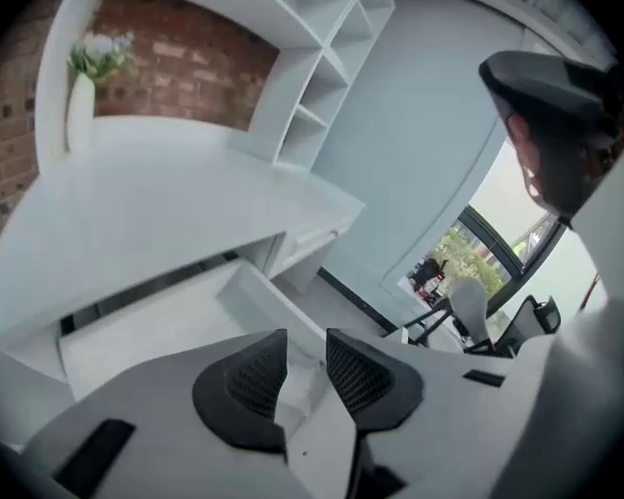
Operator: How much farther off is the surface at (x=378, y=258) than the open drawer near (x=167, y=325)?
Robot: 89.2 cm.
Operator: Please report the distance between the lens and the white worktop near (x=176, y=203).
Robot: 18.1 cm.
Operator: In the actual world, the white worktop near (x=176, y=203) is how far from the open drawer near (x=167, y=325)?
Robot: 20.0 cm.
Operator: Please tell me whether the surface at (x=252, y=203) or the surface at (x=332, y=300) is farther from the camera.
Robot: The surface at (x=332, y=300).
